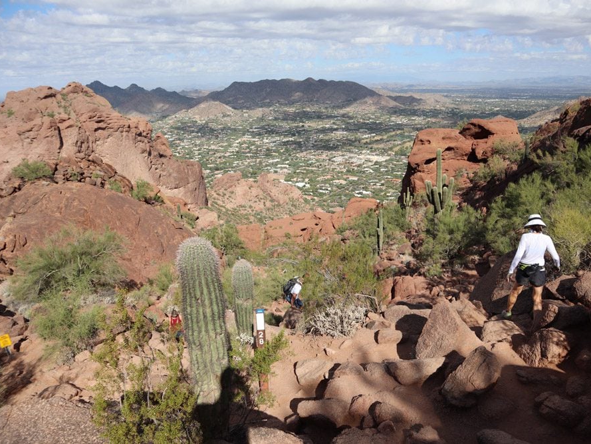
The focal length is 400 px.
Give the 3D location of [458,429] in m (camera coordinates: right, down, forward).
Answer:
(1.68, 2.14, 4.08)

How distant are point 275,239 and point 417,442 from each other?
22493 millimetres

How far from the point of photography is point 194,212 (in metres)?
32.8

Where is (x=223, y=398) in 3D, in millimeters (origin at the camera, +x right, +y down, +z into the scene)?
(-897, 2213, 5050)

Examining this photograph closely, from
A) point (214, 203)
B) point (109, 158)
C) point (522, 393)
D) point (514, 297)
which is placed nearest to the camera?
point (522, 393)

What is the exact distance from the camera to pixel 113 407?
543cm

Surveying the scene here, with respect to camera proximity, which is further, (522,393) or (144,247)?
(144,247)

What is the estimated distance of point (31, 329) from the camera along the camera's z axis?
9742 millimetres

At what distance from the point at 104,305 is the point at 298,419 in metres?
7.03

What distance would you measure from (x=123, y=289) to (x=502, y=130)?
2731cm

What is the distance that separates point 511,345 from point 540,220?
5.99 feet

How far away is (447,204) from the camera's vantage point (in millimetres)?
17622

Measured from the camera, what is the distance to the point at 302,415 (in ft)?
16.0

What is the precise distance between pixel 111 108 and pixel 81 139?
23.7ft

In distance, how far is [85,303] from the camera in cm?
1037

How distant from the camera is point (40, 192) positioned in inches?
623

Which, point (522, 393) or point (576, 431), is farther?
point (522, 393)

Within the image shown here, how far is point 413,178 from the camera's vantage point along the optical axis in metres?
26.4

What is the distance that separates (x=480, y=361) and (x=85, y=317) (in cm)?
784

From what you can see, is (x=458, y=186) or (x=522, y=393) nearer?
(x=522, y=393)

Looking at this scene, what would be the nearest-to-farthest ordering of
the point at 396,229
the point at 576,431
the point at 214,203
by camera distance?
the point at 576,431 < the point at 396,229 < the point at 214,203

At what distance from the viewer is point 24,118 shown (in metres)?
28.7

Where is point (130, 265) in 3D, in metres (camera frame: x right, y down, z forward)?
(-5.89, 1.57, 14.52)
